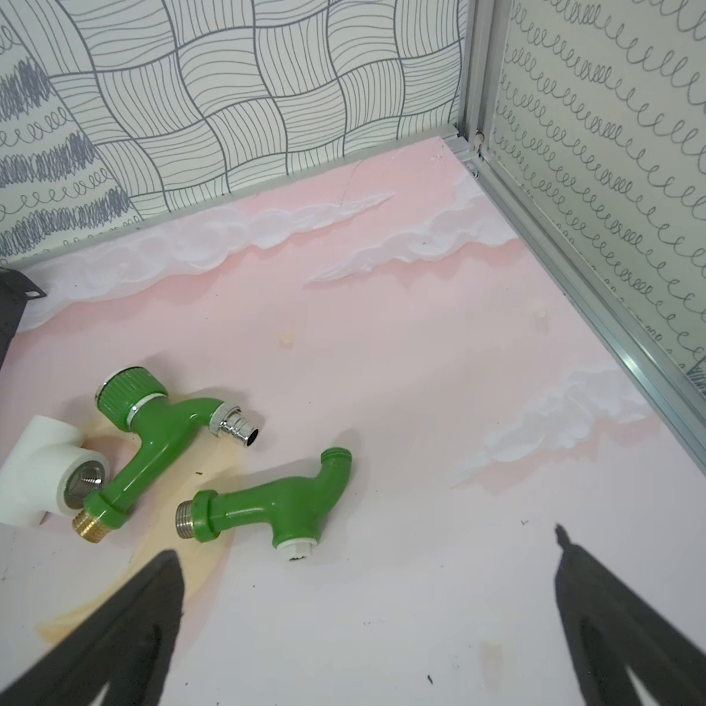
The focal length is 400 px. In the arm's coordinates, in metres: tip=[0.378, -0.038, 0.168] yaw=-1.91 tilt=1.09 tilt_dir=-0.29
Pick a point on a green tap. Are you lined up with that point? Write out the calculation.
Green tap: pixel (290, 503)
Going straight down, the gripper lands at: (393, 618)
Error right in the image ≈ -0.057 m
Error up in the image ≈ 0.051 m
Image right, in the arm's axes = (cos(yaw), sin(yaw)) = (cos(-1.91), sin(-1.91)) = (-0.333, -0.943)
Image up, in the arm's axes = (-sin(yaw), cos(yaw)) = (0.943, -0.333)
Move = error right × image right + error up × image up = -0.057 × (-0.333, -0.943) + 0.051 × (0.943, -0.333) = (0.067, 0.037) m
New position = tip + move = (0.378, -0.038) + (0.067, 0.037) = (0.445, -0.001) m
Distance to move = √(0.067² + 0.037²) = 0.077 m
Lined up (within 0.02 m)? 0.077 ≥ 0.02, so no
